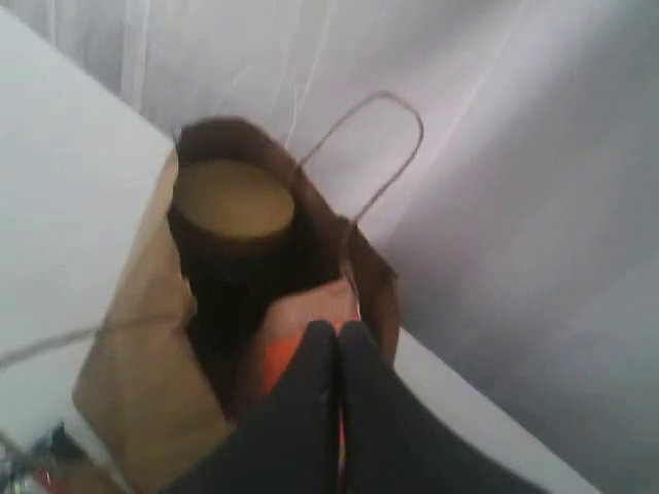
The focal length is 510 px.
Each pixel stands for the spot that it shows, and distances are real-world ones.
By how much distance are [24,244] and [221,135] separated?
295 millimetres

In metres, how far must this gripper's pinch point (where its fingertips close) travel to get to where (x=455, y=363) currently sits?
0.670

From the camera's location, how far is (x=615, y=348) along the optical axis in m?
0.594

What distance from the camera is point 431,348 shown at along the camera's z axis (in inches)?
29.72

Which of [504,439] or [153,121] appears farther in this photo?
[153,121]

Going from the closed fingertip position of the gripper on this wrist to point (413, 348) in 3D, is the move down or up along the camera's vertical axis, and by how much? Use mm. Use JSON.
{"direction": "down", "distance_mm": 117}

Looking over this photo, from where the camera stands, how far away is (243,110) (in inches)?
30.69

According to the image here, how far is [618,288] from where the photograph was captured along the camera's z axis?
56.3 centimetres

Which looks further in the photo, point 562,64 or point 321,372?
point 562,64

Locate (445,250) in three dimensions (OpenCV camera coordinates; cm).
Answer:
(15.4, 3.2, 66.7)

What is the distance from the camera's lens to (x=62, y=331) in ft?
1.603

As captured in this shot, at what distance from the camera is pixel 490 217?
611 mm

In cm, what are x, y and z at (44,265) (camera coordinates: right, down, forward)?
(-29.4, 4.0, 53.2)

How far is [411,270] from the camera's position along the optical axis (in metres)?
0.713

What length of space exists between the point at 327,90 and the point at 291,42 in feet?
0.257

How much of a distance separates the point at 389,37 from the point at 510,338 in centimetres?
41.1

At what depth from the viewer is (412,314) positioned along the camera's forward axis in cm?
74.9

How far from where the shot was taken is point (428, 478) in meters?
0.060

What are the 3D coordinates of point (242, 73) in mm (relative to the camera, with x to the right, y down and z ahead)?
(-126, -225, 748)

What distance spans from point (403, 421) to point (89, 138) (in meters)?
0.715

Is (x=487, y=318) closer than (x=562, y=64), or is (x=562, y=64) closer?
(x=562, y=64)

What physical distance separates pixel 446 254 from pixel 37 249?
0.481m

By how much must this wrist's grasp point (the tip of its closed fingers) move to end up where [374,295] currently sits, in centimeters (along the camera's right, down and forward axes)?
(3.2, 1.7, 24.9)

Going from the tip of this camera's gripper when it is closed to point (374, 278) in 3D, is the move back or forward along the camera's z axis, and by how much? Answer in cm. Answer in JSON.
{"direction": "forward", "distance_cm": 25.1}

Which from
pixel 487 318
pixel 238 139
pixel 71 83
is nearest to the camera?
pixel 238 139

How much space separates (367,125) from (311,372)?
593 millimetres

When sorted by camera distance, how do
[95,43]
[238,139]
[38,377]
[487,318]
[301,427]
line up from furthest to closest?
[95,43] → [487,318] → [38,377] → [238,139] → [301,427]
